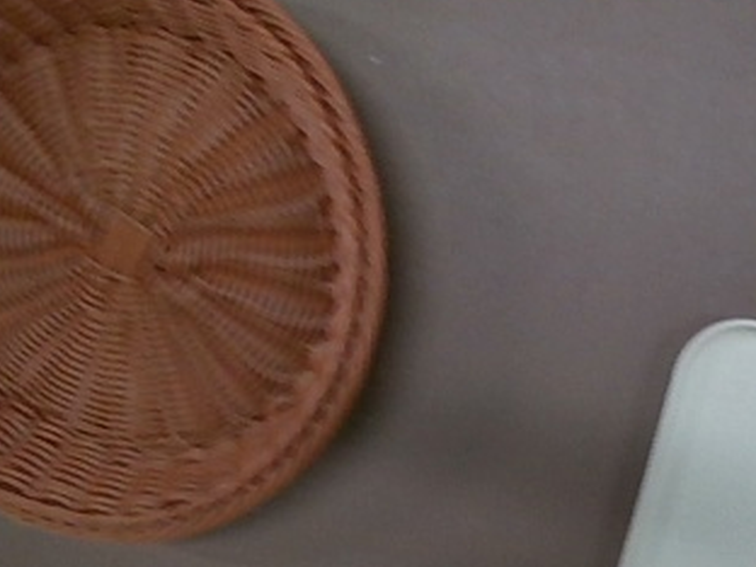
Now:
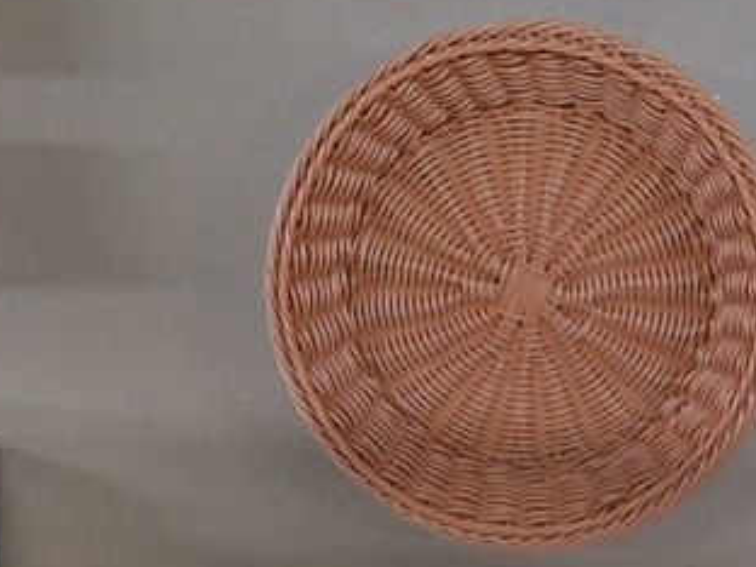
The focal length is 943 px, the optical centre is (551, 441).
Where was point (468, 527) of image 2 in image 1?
[11, 500]
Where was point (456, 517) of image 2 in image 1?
out of view
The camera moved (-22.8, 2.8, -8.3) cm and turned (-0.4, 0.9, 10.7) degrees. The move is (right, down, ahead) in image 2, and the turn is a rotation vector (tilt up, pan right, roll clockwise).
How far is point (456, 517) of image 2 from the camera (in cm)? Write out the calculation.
Same point in image 1: out of view, so can't triangulate
Estimated depth: about 56.0 cm
